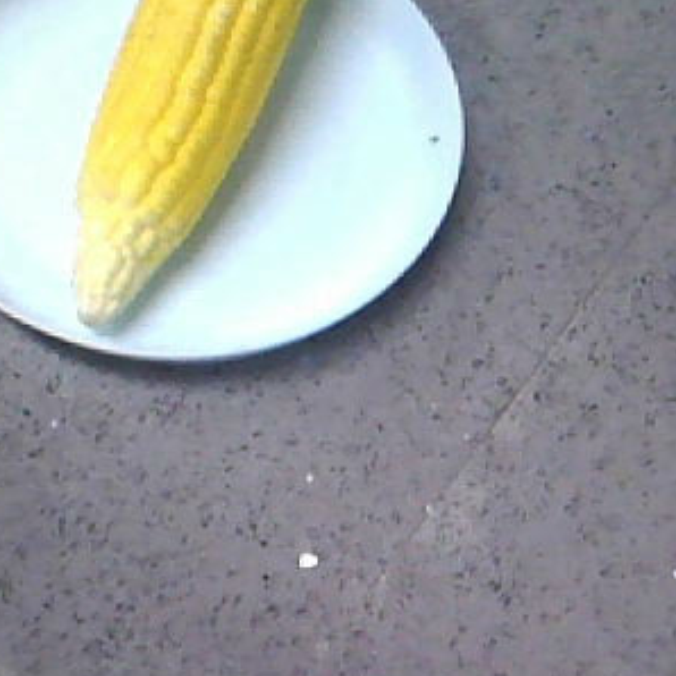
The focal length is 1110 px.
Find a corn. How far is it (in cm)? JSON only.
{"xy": [218, 12], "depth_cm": 33.8}
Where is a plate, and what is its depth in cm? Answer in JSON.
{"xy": [334, 198], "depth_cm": 37.6}
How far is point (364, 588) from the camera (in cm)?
32.8
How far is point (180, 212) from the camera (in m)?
0.338
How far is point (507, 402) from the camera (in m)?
0.357
